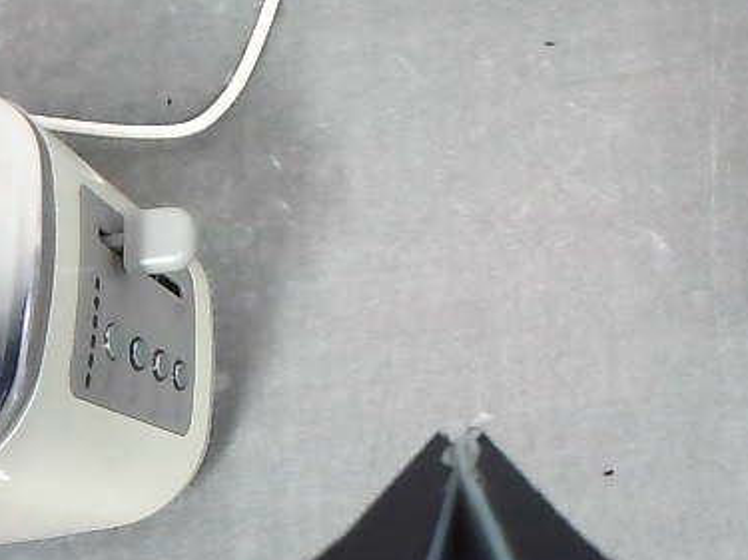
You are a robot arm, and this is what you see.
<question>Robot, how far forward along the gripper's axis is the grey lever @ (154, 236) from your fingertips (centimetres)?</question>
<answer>22.1 centimetres</answer>
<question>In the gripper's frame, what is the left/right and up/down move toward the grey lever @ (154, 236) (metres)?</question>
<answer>left by 0.125 metres, down by 0.040 metres</answer>
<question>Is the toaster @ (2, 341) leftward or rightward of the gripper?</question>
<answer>left</answer>
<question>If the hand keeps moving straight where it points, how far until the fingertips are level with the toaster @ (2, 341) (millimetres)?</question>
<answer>157 millimetres</answer>
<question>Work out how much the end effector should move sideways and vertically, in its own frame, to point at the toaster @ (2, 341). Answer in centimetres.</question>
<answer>left by 15.6 centimetres, down by 5.6 centimetres</answer>
